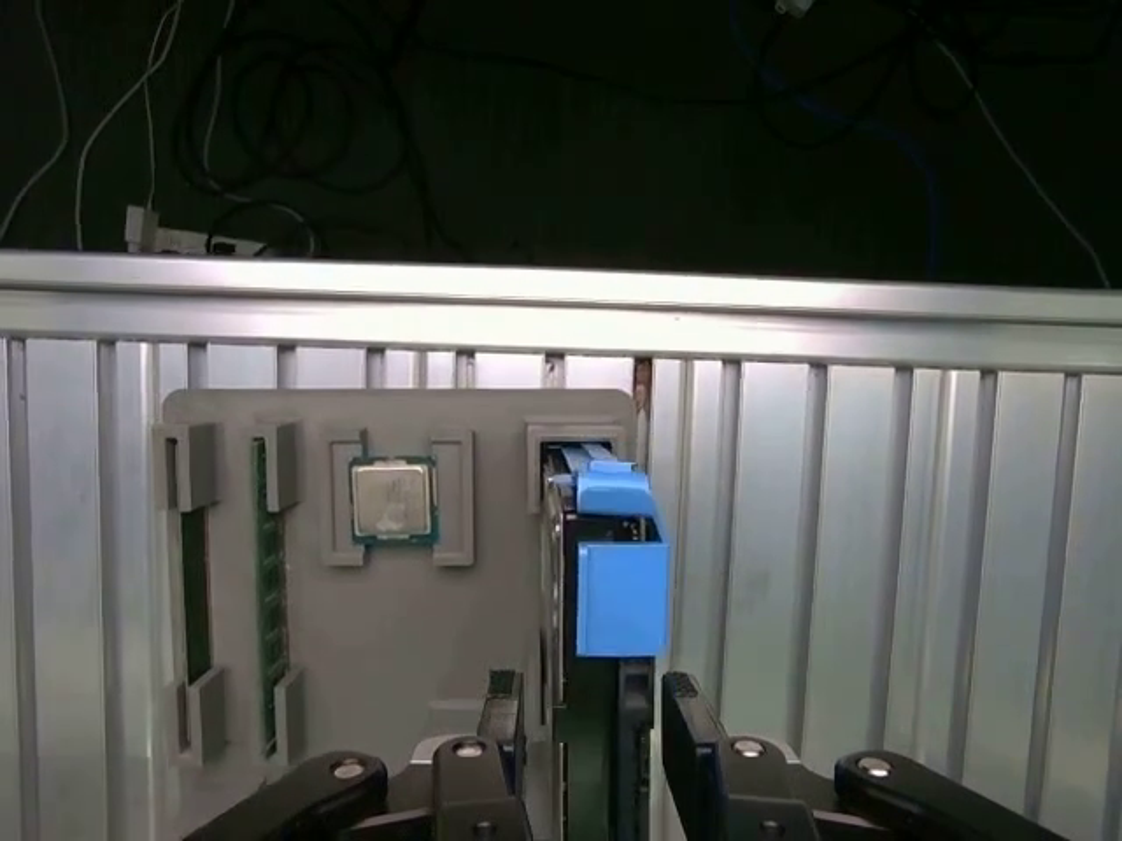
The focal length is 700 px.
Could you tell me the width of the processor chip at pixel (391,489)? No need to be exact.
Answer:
I'd estimate 3 centimeters.
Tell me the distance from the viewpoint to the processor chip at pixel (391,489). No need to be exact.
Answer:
Somewhere near 29 centimeters.
